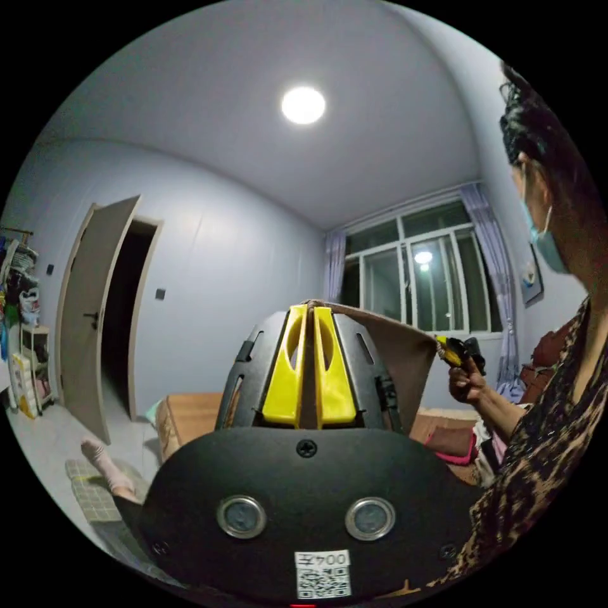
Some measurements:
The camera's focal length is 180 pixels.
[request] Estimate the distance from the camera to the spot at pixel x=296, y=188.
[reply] 288 cm, roughly.
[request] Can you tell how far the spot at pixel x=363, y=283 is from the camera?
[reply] Estimated at 345 cm.
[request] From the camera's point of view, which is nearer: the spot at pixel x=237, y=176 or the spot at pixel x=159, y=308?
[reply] Going with the spot at pixel x=159, y=308.
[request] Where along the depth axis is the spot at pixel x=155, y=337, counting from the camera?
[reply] Around 174 cm.
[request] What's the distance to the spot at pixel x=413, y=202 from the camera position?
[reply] 275 cm, roughly.
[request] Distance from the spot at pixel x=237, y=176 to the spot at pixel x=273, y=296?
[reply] approx 231 cm
